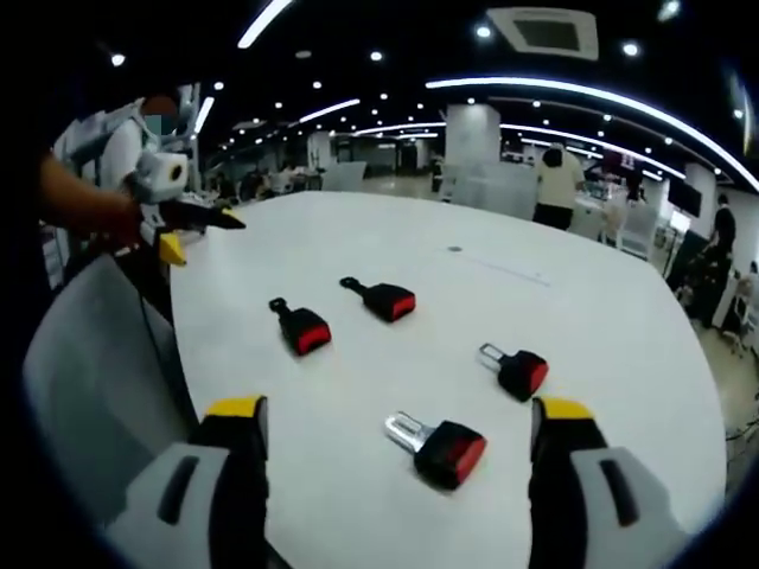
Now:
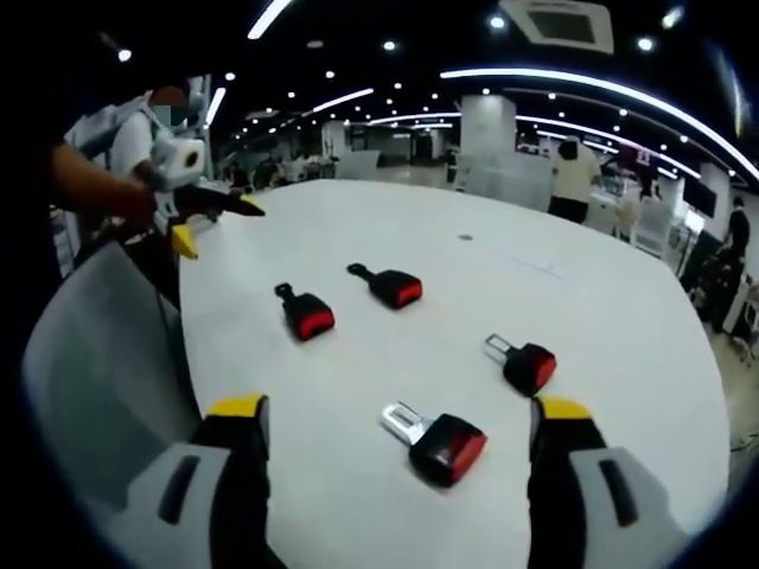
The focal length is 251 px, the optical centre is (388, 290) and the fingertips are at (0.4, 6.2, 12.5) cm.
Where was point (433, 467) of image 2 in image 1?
[437, 471]
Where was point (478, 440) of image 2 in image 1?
[479, 444]
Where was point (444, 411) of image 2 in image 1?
[445, 419]
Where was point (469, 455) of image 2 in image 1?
[471, 459]
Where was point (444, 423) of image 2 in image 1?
[445, 430]
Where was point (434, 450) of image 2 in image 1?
[437, 456]
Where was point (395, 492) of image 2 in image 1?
[398, 497]
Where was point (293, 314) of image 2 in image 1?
[290, 329]
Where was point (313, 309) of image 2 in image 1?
[310, 324]
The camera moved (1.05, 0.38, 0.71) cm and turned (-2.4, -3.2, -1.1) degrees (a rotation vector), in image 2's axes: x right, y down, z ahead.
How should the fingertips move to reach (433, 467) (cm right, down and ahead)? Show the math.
Same point in image 1: (437, 471)
Lens distortion: too large to triangulate
Estimated depth ≈ 14.4 cm
Right of the camera ≈ 3.2 cm
Down from the camera ≈ 12.6 cm
Offset = (right, down, depth) - fingertips = (3.2, 12.6, 14.4) - (0.4, 6.2, 12.5) = (2.8, 6.4, 1.9) cm
Between the fingers? no
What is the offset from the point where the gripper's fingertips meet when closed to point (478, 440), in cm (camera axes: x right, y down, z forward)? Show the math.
Same point in image 1: (479, 444)
Lens distortion: too large to triangulate
Estimated depth ≈ 15.6 cm
Right of the camera ≈ 6.8 cm
Down from the camera ≈ 11.3 cm
Offset = (right, down, depth) - fingertips = (6.8, 11.3, 15.6) - (0.4, 6.2, 12.5) = (6.4, 5.1, 3.1) cm
Between the fingers? no
